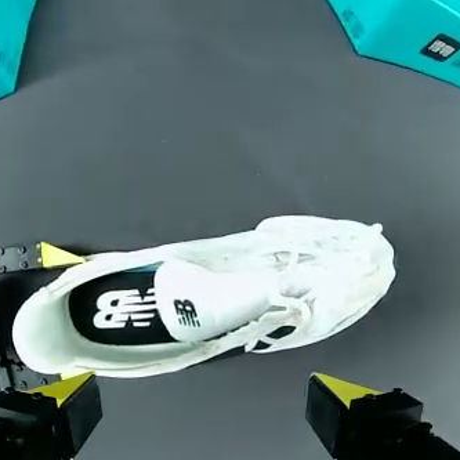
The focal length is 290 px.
Which of the shoe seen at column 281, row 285 or the insole would come nearer the other if slid rightward in the camera's view?
=> the insole
If this photo were printed on thin paper and viewed from the back against a light, which side would the insole be on, right or left?
=> right
